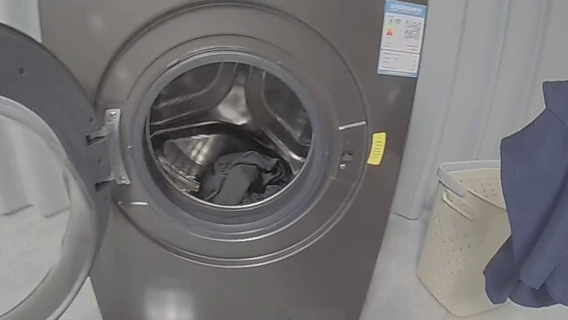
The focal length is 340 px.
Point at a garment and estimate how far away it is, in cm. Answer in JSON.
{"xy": [240, 177], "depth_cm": 72.4}
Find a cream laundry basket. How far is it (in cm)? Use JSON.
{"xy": [467, 230], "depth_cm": 71.1}
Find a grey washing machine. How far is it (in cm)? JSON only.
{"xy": [240, 42], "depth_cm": 47.0}
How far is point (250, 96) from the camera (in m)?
0.779
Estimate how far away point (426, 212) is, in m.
1.241
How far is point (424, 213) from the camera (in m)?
1.238
